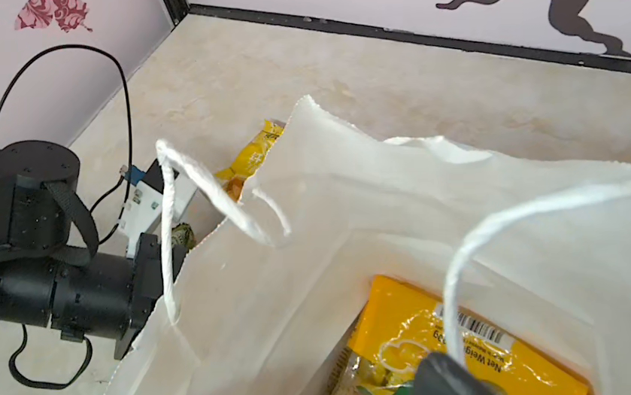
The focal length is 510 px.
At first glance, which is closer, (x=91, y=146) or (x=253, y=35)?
(x=91, y=146)

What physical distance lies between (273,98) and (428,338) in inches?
14.79

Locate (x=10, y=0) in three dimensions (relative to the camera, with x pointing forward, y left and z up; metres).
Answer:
(0.620, 0.435, 0.262)

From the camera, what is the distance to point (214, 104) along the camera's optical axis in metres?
0.706

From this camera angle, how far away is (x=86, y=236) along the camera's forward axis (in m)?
0.342

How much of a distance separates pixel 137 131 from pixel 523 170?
1.891 ft

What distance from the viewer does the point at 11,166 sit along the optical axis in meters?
0.297

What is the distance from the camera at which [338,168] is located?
0.319 metres

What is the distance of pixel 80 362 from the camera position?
0.516 metres

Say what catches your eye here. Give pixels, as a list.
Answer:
- larger yellow-orange packet (472, 353)

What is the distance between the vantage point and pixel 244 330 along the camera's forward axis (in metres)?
0.314

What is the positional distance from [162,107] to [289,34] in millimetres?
220

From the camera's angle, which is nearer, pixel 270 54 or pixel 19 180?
pixel 19 180

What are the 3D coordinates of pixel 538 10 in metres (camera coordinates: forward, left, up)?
(0.652, -0.246, 0.207)

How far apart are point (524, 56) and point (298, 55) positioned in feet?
0.884

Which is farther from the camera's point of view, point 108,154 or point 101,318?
point 108,154

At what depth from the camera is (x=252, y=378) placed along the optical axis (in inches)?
13.54

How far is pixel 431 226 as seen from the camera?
357 mm
